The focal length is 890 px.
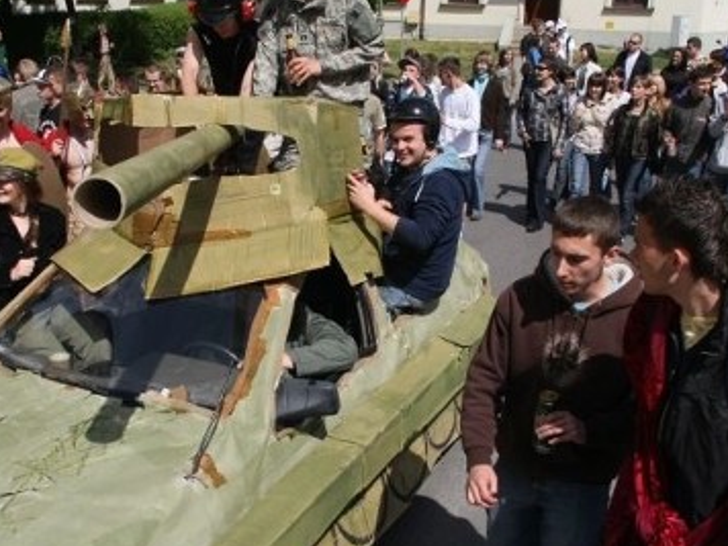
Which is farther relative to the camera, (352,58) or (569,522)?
(352,58)

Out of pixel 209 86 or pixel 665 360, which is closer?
pixel 665 360

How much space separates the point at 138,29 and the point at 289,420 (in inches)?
1020

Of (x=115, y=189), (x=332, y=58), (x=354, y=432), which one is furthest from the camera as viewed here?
(x=332, y=58)

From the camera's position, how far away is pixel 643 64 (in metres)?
15.4

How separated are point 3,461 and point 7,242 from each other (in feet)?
6.40

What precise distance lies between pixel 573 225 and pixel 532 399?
0.68 meters

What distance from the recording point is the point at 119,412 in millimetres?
3422

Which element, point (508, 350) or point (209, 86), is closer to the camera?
point (508, 350)

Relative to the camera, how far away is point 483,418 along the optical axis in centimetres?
333

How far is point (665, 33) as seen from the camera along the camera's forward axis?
1188 inches

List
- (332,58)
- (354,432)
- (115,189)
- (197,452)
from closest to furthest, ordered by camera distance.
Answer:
(115,189), (197,452), (354,432), (332,58)

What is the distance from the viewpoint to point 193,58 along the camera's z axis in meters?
5.21

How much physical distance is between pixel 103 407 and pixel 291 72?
6.53 ft

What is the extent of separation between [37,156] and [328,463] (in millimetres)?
2738

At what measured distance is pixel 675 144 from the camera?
918 centimetres

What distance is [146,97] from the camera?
3.71 metres

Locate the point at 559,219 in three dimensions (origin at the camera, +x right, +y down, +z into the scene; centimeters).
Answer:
(66, -18, 307)

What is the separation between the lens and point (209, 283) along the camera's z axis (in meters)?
3.54

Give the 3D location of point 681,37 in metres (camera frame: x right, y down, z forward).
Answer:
(10.33, -7.66, 29.64)

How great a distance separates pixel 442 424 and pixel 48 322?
7.11 ft

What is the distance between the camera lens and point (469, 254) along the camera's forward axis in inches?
223

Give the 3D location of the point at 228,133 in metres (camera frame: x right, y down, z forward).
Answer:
(-0.53, -0.54, 3.46)
